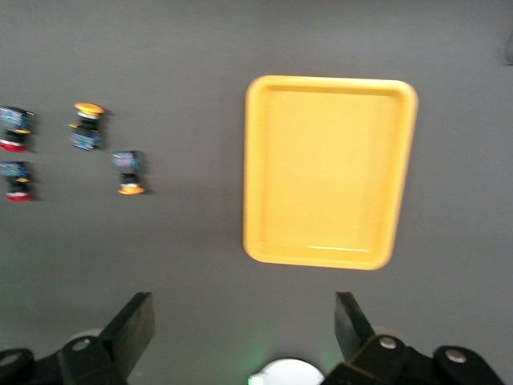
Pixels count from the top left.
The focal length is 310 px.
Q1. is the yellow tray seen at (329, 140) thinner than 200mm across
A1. no

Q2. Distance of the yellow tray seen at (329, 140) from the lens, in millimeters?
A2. 537mm

